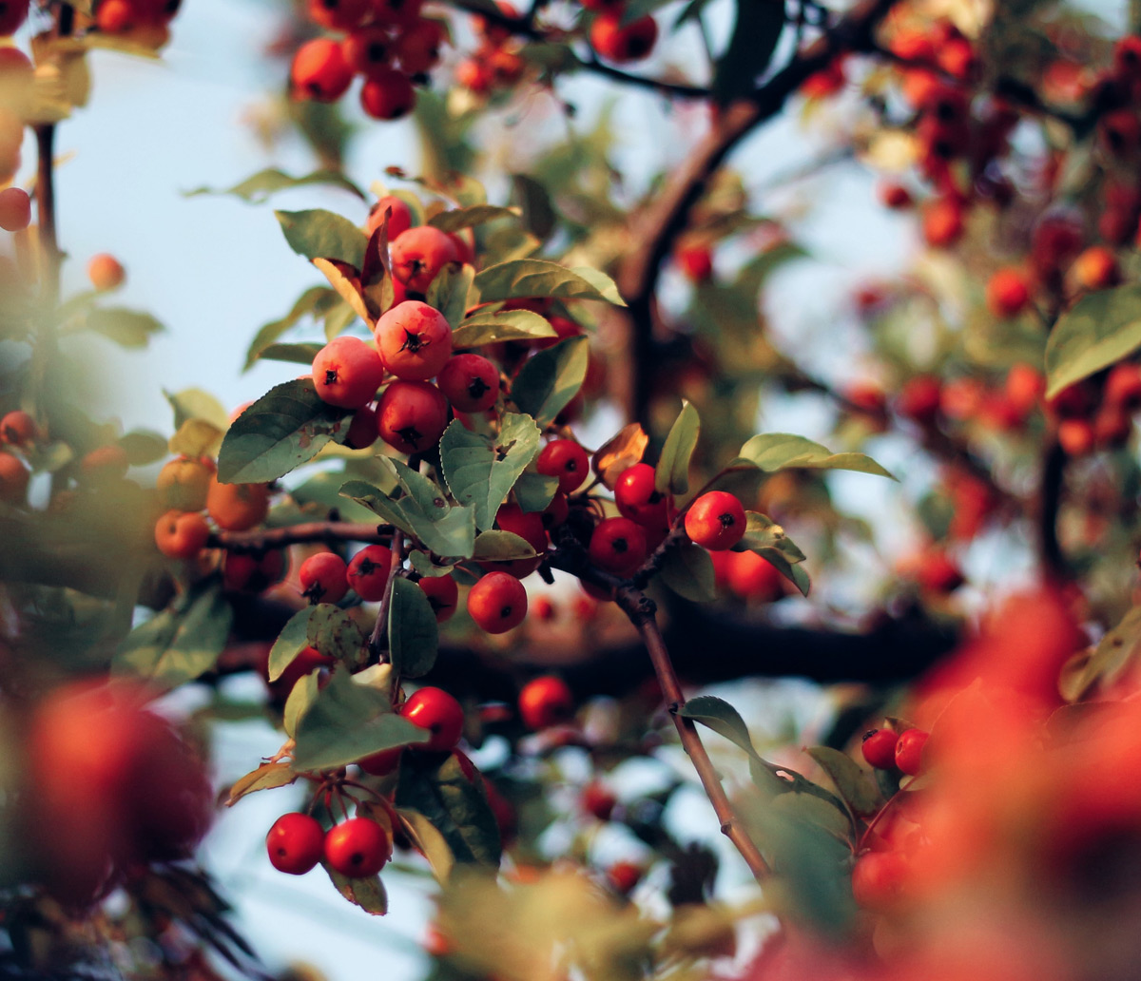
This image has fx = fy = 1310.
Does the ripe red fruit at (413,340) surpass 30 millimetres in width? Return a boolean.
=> false
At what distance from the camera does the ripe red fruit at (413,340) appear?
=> approx. 232 millimetres
